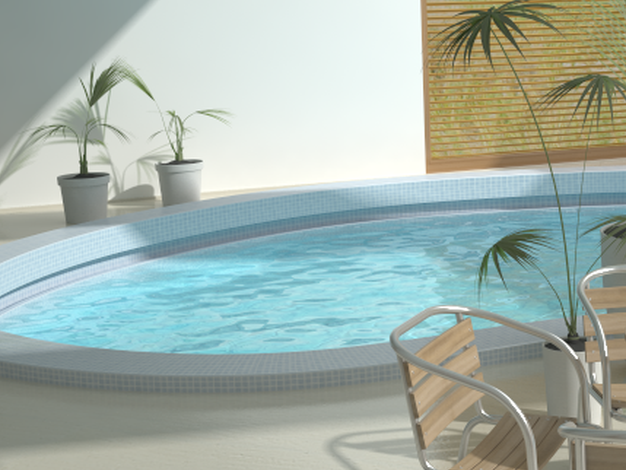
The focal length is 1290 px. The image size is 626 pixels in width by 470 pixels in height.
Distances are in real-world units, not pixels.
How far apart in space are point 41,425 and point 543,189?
7.17m

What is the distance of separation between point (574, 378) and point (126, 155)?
731 centimetres

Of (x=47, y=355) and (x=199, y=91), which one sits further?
(x=199, y=91)

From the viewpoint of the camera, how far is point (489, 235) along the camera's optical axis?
10.7m

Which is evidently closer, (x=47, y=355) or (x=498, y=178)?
(x=47, y=355)

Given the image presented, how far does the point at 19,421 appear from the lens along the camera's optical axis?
18.4 ft

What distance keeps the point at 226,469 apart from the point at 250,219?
6168 mm

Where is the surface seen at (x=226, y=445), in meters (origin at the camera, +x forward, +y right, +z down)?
(5.14, -0.33, 0.82)

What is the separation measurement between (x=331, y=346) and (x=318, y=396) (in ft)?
5.88

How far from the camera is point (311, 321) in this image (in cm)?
809

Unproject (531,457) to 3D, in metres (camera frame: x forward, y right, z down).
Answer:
(3.53, 0.60, 0.61)

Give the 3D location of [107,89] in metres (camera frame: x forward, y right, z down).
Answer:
(10.76, -1.66, -1.19)

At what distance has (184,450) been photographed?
16.8ft

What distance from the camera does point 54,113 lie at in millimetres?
11452

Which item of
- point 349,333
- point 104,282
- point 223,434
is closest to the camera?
point 223,434

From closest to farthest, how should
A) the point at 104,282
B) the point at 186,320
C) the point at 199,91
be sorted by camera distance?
the point at 186,320, the point at 104,282, the point at 199,91

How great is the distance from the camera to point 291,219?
37.2 feet

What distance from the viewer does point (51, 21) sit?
37.1ft

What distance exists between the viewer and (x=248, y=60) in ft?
38.8

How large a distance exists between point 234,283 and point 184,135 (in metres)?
2.01

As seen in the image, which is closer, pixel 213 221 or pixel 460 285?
pixel 460 285

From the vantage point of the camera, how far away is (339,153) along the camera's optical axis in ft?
40.1

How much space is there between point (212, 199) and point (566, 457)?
6.66 meters
